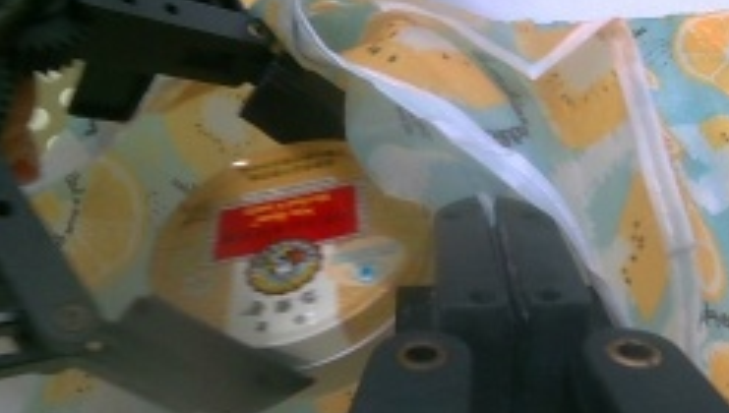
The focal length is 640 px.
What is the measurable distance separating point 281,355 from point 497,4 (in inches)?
9.50

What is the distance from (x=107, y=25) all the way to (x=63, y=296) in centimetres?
6.7

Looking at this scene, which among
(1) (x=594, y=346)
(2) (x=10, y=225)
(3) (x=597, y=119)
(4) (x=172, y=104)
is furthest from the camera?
(4) (x=172, y=104)

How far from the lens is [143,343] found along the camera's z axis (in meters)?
0.13

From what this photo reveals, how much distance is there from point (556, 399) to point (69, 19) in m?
0.14

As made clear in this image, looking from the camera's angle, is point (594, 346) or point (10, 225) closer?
point (594, 346)

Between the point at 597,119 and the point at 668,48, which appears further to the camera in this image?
the point at 668,48

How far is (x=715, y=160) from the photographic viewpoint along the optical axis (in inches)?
9.15

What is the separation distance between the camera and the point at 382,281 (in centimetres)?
13.2

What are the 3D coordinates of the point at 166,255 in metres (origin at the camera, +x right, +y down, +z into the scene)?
(-0.049, 0.012, 0.166)

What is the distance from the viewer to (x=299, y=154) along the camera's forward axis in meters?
0.18

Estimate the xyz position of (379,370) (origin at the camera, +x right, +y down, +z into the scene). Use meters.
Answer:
(0.002, 0.017, 0.068)

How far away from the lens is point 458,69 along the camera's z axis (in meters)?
0.15

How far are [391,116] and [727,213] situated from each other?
0.503 ft

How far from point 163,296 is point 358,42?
78mm

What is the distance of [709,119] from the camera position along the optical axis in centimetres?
24.3

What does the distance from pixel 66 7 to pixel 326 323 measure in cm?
9.2

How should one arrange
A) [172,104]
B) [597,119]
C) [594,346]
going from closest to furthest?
1. [594,346]
2. [597,119]
3. [172,104]

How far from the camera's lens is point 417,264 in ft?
0.44

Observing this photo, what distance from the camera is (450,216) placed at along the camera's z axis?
0.339ft

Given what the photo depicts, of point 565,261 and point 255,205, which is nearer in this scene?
point 565,261

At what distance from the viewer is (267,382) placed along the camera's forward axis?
0.14m

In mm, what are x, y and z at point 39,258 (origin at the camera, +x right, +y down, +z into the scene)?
(-58, 9, 122)
